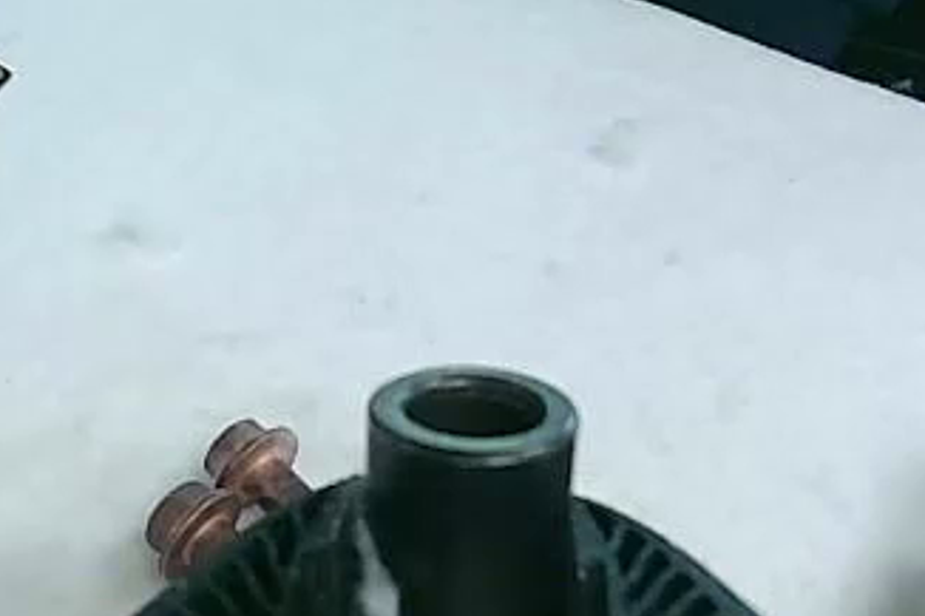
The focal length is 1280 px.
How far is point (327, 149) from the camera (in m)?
0.368
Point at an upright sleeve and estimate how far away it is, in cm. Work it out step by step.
Pixel: (475, 458)
Endpoints: (360, 573), (572, 589)
Apparent size = sqrt((572 - 360)^2 + (589 - 573)^2) = 213 px
Actual size: about 2.1 cm
Distance = focal length * actual size / apparent size = 1280 * 2.1 / 213 = 12.6 cm
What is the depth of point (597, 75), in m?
0.428
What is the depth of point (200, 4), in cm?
42.3
